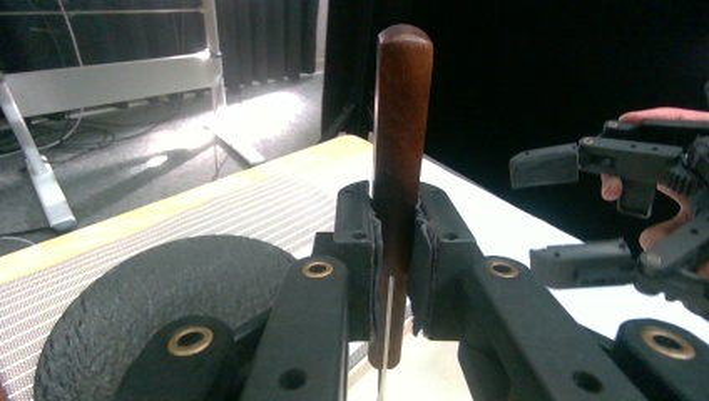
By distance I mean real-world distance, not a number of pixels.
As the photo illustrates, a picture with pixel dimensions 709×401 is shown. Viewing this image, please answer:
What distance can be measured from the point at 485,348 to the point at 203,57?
1.793m

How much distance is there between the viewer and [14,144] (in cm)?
157.3

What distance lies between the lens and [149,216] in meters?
0.442

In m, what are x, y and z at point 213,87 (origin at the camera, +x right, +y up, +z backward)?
(-0.664, 0.533, -1.699)

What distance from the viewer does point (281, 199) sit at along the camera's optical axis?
0.470m

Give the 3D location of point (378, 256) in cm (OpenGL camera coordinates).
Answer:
(0.5, -1.3, -8.2)

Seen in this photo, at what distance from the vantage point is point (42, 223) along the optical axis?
1236mm

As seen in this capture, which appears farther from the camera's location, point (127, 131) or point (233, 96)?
point (233, 96)

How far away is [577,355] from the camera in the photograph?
0.050 m

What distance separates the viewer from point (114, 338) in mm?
282

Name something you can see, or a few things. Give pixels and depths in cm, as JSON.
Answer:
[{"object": "plate", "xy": [158, 293], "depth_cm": 31.9}, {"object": "handle", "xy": [402, 126], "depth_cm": 8.3}]

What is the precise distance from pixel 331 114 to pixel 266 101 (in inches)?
31.79

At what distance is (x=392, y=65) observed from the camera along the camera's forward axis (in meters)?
0.077

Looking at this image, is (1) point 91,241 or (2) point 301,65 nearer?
(1) point 91,241

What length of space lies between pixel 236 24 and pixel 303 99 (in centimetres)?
57.0

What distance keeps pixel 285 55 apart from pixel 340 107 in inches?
42.89

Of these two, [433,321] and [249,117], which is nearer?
[433,321]

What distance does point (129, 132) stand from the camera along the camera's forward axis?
1770 mm
